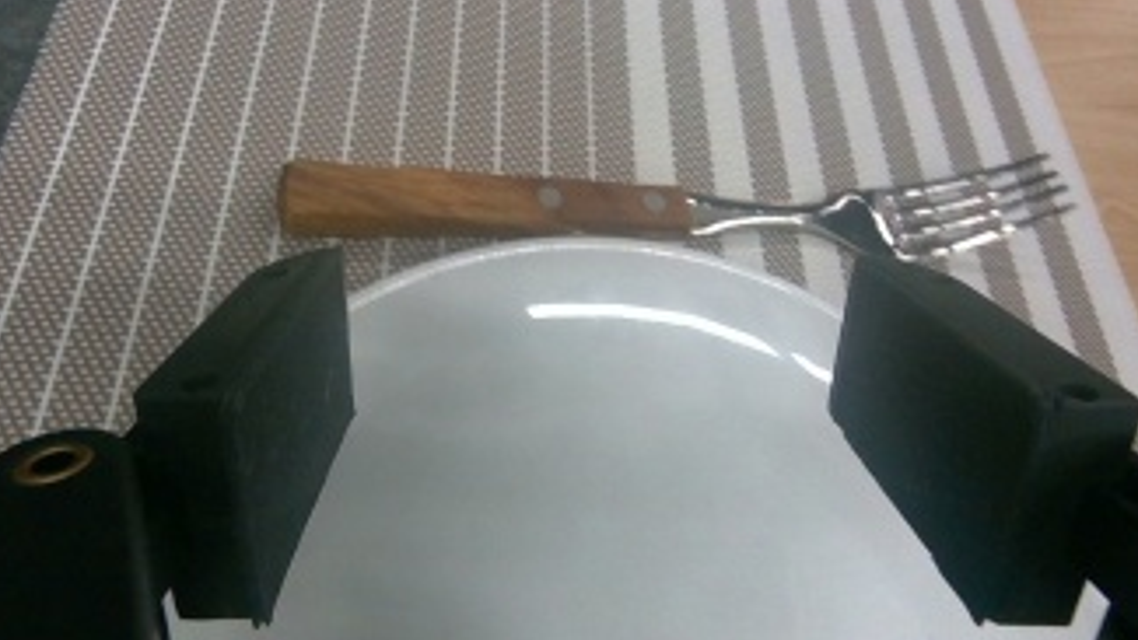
Prompt: Along its longest axis, how long is the fork handle?
[1] 6 cm
[2] 10 cm
[3] 2 cm
[4] 3 cm
Response: [2]

Prompt: Order the fork handle and the striped placemat by distance to the camera: which is closest?
[1] the fork handle
[2] the striped placemat
Response: [1]

Prompt: If you measured from the camera, would the wooden-handled steel fork or the round white plate be closer?
[1] the round white plate
[2] the wooden-handled steel fork
Response: [1]

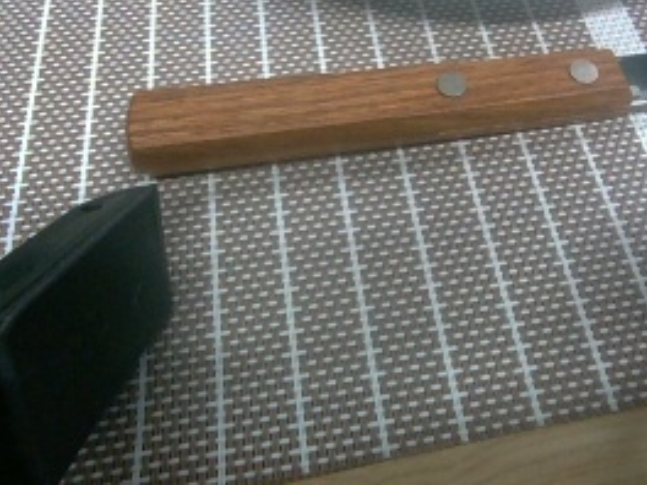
Prompt: Along its longest axis, how long is the wooden handle at pixel x=253, y=123?
[1] 10 cm
[2] 16 cm
Response: [1]

